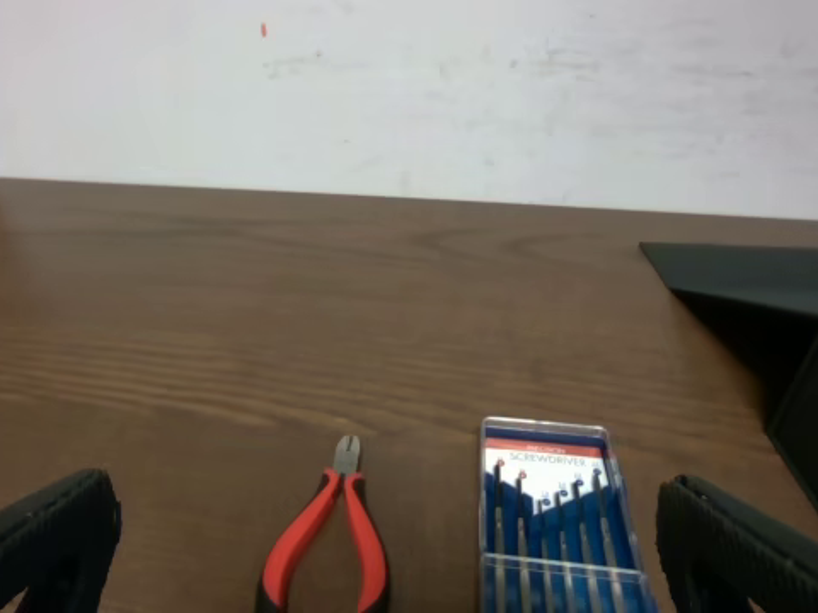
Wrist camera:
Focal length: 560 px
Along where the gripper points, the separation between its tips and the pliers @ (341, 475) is 14.8 centimetres.
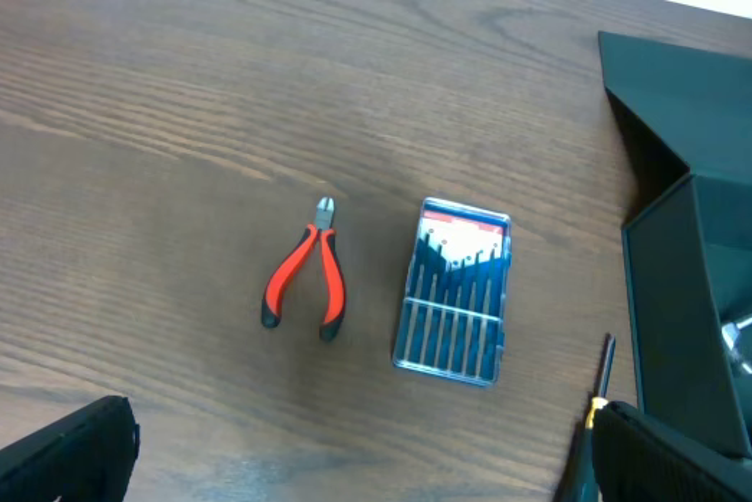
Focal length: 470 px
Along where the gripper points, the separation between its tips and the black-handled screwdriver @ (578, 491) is 12.5 centimetres.
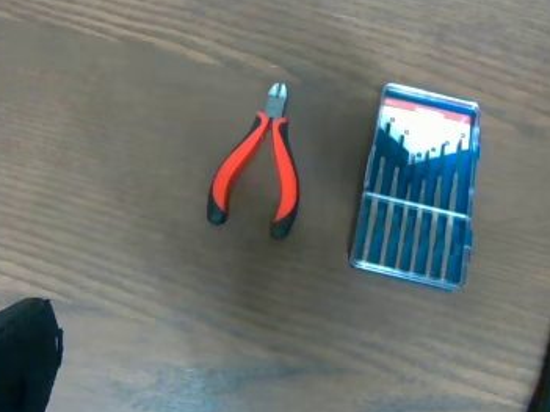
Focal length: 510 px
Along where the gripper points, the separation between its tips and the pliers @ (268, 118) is 25.1 centimetres.
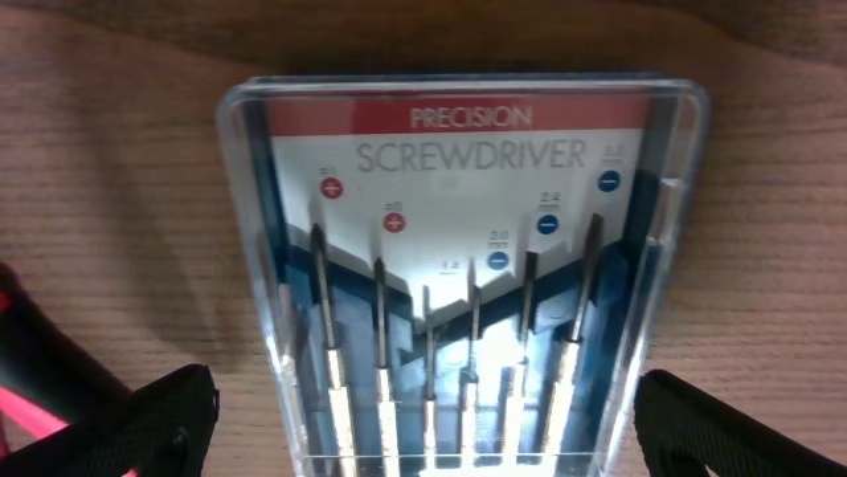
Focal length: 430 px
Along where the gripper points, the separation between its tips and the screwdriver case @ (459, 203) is 0.6 centimetres.
